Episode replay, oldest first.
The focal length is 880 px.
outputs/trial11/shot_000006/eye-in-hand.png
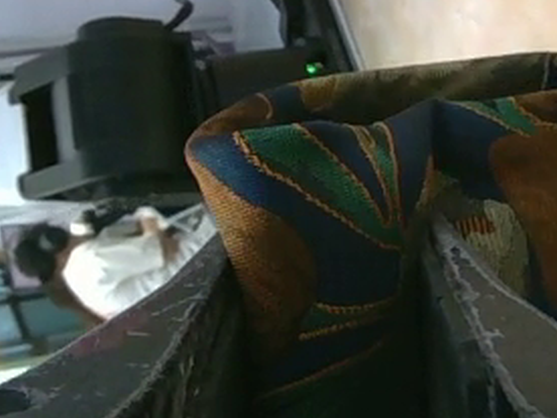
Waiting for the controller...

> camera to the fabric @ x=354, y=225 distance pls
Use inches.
4.7 inches
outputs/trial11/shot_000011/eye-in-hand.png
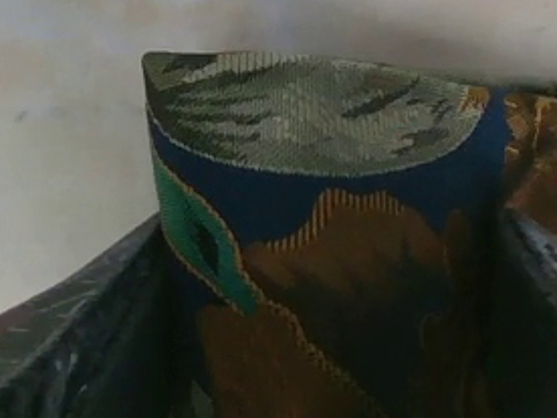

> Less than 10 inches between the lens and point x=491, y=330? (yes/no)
Yes
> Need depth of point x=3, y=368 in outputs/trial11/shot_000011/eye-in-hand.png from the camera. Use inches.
3.4 inches
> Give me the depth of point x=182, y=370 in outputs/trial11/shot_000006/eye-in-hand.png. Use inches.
3.4 inches
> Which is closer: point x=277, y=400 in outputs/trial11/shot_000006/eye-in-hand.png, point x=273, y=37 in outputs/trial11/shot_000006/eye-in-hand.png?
Point x=277, y=400 in outputs/trial11/shot_000006/eye-in-hand.png
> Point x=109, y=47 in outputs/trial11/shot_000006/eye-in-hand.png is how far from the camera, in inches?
16.1 inches
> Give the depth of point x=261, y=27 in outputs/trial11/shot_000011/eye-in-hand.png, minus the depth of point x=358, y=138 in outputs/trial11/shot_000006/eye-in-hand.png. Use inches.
1.2 inches
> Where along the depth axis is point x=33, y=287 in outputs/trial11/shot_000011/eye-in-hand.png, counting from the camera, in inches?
6.4 inches
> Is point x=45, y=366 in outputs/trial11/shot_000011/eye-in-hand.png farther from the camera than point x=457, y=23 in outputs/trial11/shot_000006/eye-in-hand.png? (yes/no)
No
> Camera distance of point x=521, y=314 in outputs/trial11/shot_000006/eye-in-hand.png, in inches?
3.8 inches
